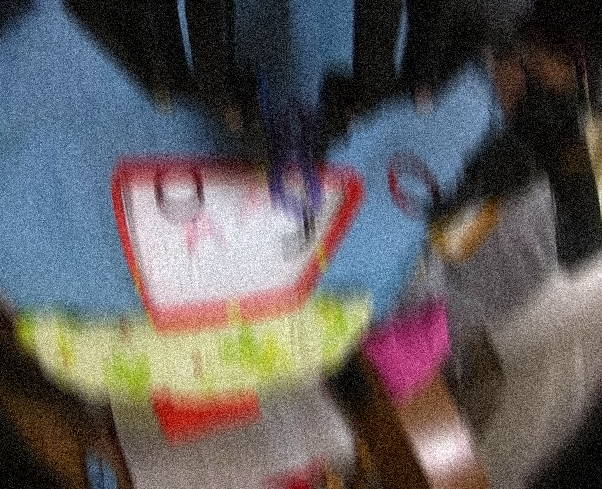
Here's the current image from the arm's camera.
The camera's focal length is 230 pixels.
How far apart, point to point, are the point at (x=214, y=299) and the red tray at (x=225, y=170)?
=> 9.5 inches
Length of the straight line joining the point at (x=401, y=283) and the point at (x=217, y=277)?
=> 21.8 inches
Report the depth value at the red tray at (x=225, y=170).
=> 7.5 inches
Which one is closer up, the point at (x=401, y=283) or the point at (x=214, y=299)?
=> The point at (x=214, y=299)
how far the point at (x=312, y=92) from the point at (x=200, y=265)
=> 9.4 inches
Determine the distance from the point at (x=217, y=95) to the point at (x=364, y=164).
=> 9.6 inches
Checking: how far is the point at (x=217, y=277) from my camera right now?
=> 12.1 inches
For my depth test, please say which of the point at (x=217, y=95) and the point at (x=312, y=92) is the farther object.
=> The point at (x=312, y=92)
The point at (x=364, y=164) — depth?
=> 10.9 inches
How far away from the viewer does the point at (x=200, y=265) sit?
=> 10.9 inches
